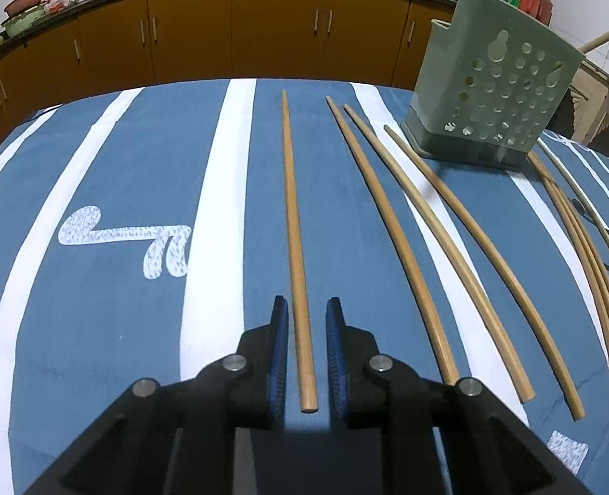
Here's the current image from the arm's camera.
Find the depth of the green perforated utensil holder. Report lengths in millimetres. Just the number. 156
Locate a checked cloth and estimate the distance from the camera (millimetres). Can't see any checked cloth
